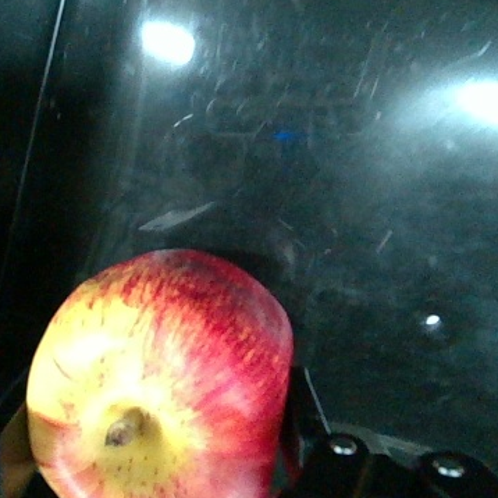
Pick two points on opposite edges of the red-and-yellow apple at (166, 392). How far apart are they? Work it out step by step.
Actual size ~ 6.2 cm
Edge pixels: (27, 392), (287, 392)
Size in the image = 287 - 27 = 260 px
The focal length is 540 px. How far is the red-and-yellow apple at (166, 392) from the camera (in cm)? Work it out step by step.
Depth = focal length * actual size / size in the image = 540 * 6.2 / 260 = 12.9 cm
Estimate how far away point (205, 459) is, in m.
0.12
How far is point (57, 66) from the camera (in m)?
0.18
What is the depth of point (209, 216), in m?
0.18
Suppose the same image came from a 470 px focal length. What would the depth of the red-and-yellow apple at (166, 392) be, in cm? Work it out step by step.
Depth = focal length * actual size / size in the image = 470 * 6.2 / 260 = 11.2 cm
